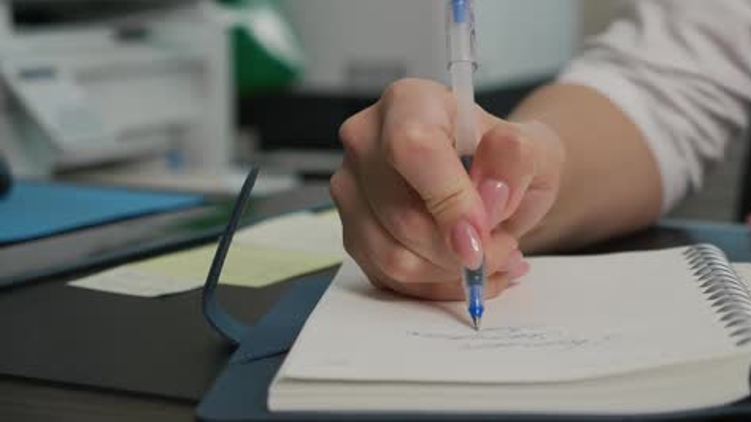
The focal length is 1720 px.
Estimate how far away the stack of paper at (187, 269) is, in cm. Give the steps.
Opposite edges: (83, 288), (335, 209)
Real size ≈ 11.5 cm
Size in the image = √((335 - 83)² + (288 - 209)²) = 264 px
Depth = focal length · real size / size in the image = 1720 · 11.5 / 264 = 74.9 cm
